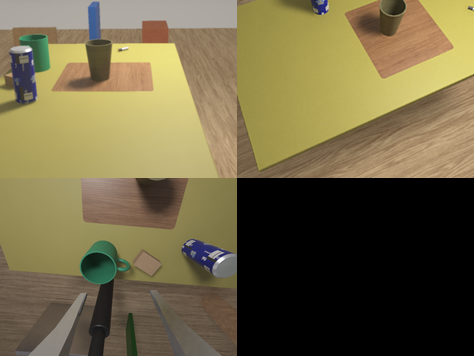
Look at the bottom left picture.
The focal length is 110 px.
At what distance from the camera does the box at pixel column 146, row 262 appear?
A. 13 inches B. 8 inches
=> A. 13 inches
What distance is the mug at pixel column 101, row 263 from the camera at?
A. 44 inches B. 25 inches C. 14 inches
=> C. 14 inches
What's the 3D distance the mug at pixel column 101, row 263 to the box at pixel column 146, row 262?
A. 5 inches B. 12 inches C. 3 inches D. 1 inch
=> A. 5 inches
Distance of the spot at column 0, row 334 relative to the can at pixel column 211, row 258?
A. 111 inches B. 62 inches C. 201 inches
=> A. 111 inches
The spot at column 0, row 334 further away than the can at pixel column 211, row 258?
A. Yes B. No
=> A. Yes
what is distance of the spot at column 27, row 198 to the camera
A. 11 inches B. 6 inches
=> A. 11 inches
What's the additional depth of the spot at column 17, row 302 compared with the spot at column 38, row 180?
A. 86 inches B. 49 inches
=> B. 49 inches
